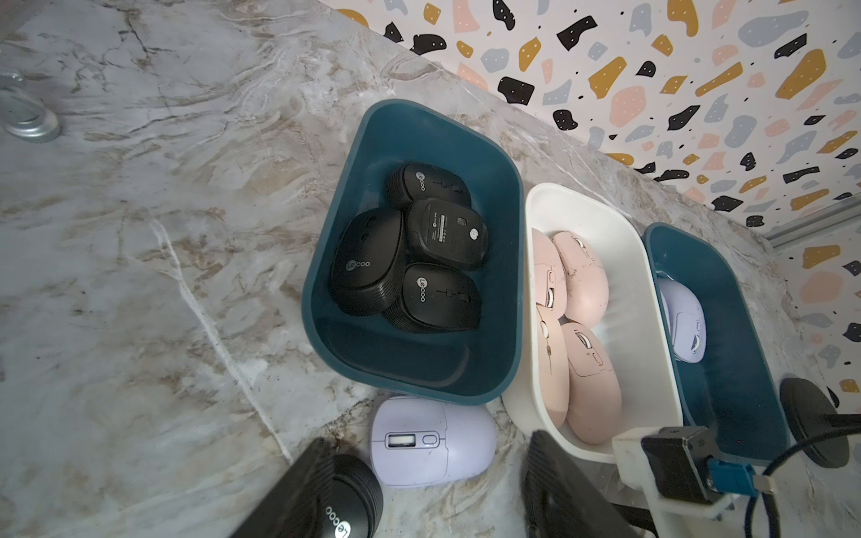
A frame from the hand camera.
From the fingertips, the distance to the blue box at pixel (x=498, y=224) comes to 0.25 metres.
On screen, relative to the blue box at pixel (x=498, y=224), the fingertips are lower.
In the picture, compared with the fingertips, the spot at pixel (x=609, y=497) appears lower.
